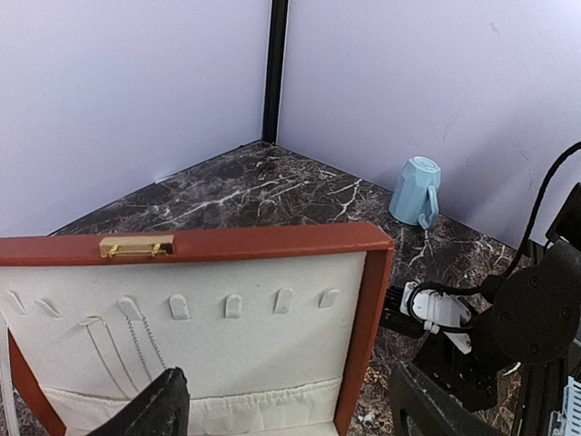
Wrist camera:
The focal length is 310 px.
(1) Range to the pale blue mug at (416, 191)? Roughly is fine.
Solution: Its depth is about 51 centimeters.
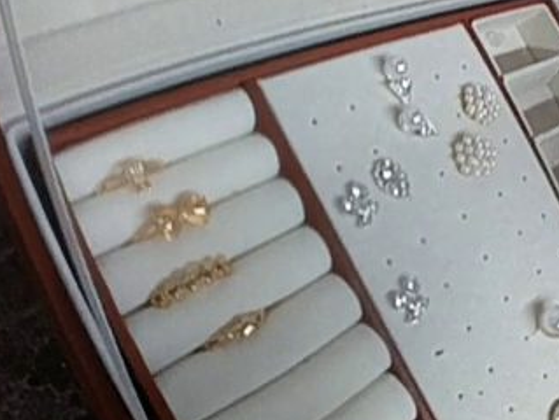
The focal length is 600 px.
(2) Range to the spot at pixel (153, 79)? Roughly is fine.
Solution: Its depth is about 15 centimeters.
